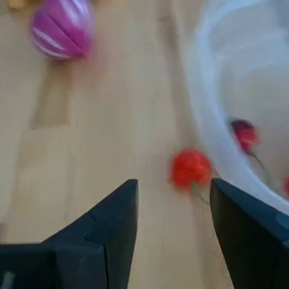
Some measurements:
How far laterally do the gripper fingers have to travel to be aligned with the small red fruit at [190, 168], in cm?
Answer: right by 1.3
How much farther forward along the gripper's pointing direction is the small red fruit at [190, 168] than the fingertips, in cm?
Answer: 5.0
